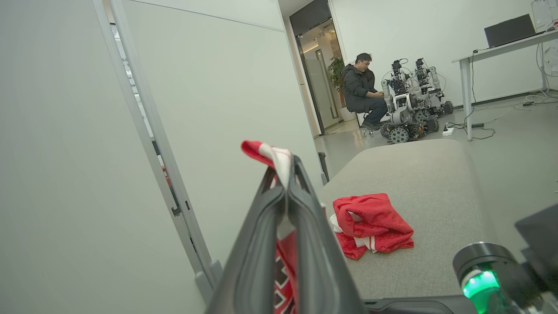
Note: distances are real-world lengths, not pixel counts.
Pixel (446, 97) and pixel (151, 250) sit about 3.862 metres from each other.
In camera coordinates, pixel (328, 135) has a depth of 4.351 metres.
Pixel (484, 135) sits deeper in the scene than pixel (47, 147), by 1.330 metres.
Subtracting the depth of pixel (151, 250) from that of pixel (446, 97) gives 2.376 metres.
The estimated depth of pixel (122, 106) from the camera is 0.662 metres.
Pixel (256, 76) has a depth from the camera of 1.145 metres.
Measured point to point, pixel (256, 76) and pixel (484, 135) are 2.104 metres apart.
